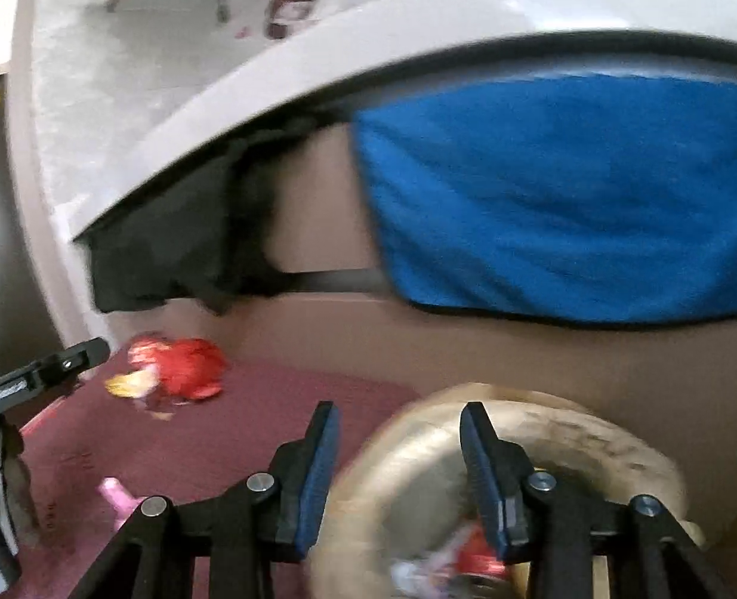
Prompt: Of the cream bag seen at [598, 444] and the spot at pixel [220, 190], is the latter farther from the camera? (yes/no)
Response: Yes.

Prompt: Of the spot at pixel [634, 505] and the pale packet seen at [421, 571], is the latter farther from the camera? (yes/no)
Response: Yes.

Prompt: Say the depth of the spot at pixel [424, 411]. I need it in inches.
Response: Roughly 11.5in.

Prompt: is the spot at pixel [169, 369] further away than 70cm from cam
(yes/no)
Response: No.

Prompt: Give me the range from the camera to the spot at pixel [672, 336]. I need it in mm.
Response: Roughly 201mm.

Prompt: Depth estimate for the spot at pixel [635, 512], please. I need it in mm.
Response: Roughly 54mm.

